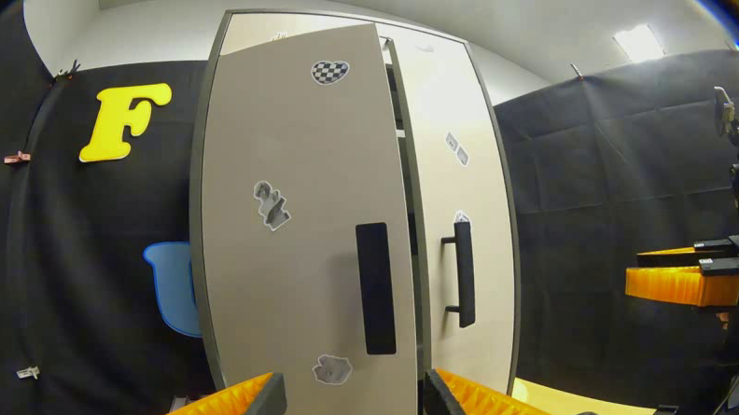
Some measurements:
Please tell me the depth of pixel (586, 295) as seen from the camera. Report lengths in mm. 910 mm or so.
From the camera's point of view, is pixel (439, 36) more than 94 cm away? No.
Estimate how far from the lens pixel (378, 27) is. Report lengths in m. Roughly 0.513 m.
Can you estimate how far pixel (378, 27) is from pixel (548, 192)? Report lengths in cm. 101.3 cm or so.
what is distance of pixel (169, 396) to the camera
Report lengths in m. It's 0.575 m away.
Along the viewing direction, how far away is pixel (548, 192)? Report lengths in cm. It's roughly 111.7 cm from the lens.
